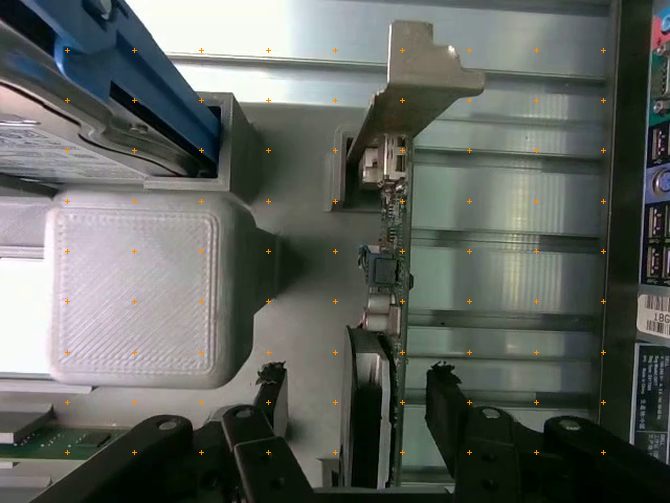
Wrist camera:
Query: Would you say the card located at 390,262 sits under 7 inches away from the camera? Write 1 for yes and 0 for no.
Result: 1
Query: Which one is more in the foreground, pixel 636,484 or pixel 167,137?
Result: Pixel 636,484
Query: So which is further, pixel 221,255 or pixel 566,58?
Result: Pixel 566,58
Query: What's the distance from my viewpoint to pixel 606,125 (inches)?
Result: 7.7 inches
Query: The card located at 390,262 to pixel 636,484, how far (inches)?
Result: 2.9 inches
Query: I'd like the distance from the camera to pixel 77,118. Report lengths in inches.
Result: 3.6 inches
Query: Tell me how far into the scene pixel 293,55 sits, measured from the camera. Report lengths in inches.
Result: 7.9 inches
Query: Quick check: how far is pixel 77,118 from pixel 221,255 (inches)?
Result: 2.4 inches
